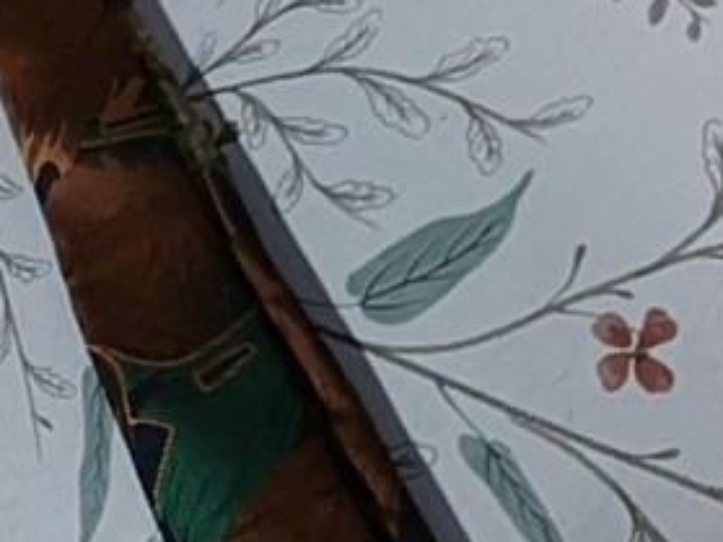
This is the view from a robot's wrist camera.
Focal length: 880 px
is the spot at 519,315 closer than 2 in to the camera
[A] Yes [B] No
B
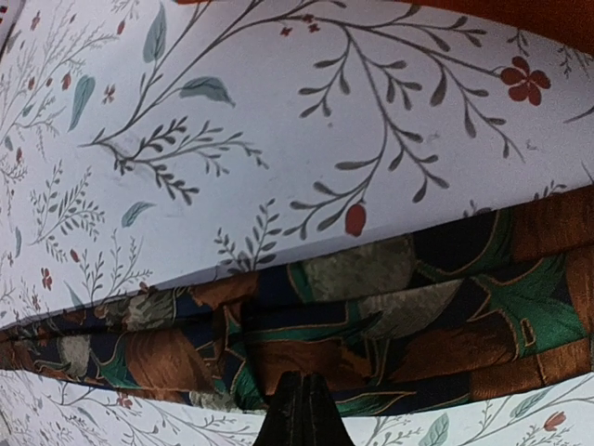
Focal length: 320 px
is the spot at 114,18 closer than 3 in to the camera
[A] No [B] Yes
A
